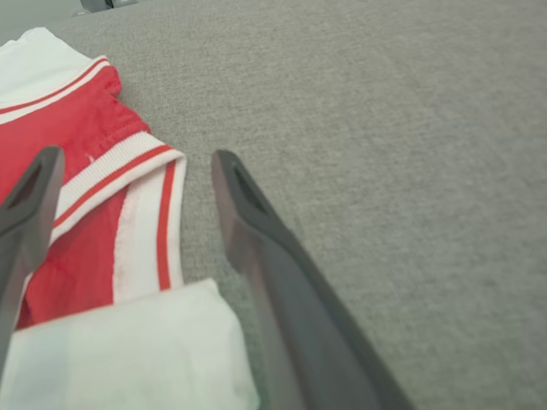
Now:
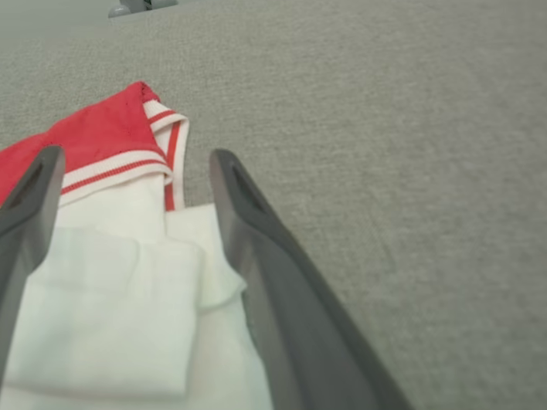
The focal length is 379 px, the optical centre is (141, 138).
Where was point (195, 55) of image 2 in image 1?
[138, 50]
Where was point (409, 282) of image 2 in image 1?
[315, 250]
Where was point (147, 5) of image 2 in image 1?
[108, 8]
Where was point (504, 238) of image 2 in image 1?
[407, 206]
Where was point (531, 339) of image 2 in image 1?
[428, 298]
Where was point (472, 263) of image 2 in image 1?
[376, 230]
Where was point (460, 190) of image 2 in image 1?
[369, 163]
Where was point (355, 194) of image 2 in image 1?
[273, 171]
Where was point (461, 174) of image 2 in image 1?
[371, 149]
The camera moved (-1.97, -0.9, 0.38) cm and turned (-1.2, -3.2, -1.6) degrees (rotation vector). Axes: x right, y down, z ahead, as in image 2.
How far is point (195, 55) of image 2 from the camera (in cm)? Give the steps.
Match in image 1: (138, 50)
Lens distortion: small
With the camera's turn undone = (138, 50) rotated by (1.2, 3.2, 1.6) degrees = (162, 42)
Shift in x = 162 - 195 = -33 px
Pixels from centre = 162 - 141 = 21 px
Depth = (focal length · move right - pixels from centre · move ahead) / shift = (379 · (-1.97) - 21 · 0.38) / (-33) = (-746.63 - 7.98) / (-33) = -754.61 / (-33) = 22.9 cm
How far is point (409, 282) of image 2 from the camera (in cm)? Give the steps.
Match in image 1: (315, 250)
Lens distortion: too large to triangulate
Depth by eye ≈ 10.8 cm
